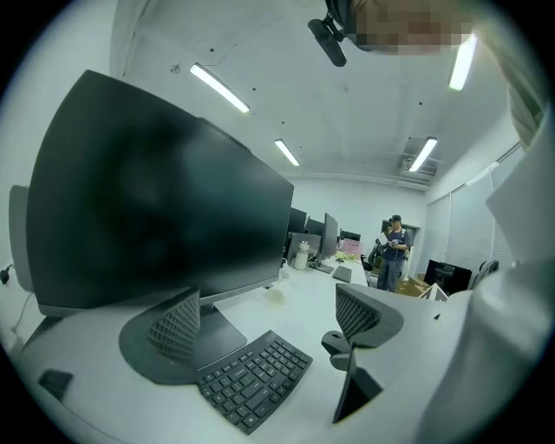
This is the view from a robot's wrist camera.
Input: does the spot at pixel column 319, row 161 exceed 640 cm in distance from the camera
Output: no
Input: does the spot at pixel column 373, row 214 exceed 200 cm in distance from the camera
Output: yes
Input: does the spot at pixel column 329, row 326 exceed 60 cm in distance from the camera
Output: no
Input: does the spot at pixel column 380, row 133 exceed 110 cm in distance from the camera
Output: yes
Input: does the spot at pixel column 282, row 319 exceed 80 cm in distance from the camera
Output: no
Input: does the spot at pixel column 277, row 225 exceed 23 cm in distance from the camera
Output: yes
